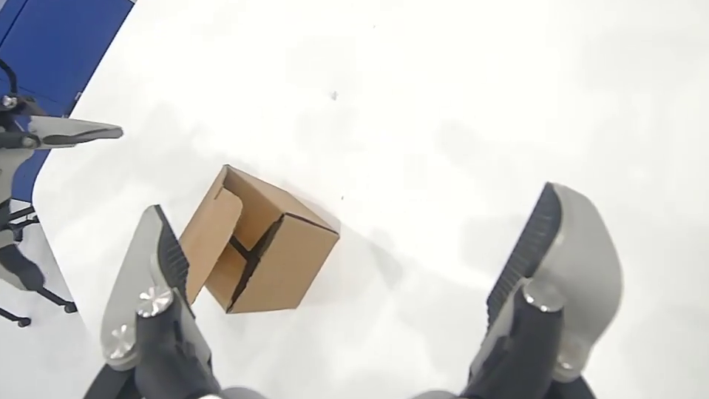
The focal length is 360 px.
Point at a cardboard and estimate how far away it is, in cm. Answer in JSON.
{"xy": [253, 243], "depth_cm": 25.8}
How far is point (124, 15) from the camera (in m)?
0.87
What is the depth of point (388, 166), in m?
0.31
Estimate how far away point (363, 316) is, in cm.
28.1
